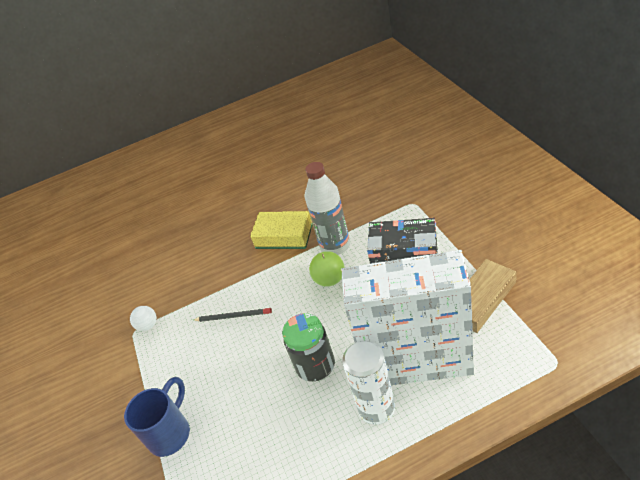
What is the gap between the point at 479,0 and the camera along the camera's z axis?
113.8cm

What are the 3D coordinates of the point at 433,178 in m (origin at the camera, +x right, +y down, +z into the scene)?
(0.222, -0.120, 1.158)

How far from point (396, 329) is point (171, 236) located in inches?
23.65

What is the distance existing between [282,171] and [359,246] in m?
0.299

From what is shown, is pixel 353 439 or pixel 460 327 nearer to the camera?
pixel 460 327

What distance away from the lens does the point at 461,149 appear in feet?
3.945

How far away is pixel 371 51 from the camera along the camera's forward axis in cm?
155.6

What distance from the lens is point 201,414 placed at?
0.892 metres

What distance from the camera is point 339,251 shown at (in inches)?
41.76

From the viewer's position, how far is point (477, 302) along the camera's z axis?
35.37 inches

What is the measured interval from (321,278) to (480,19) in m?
0.614

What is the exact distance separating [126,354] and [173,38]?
0.748m

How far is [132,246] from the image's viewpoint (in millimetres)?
1199

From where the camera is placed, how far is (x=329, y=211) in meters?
0.992

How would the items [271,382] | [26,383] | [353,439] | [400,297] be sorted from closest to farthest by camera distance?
[400,297], [353,439], [271,382], [26,383]

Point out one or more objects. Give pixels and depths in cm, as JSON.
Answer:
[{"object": "bottle", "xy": [326, 210], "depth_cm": 98.9}, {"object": "box", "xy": [414, 315], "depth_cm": 74.5}]

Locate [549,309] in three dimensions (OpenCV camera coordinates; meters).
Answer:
(0.348, 0.105, 0.897)

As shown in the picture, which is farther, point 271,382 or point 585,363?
point 271,382
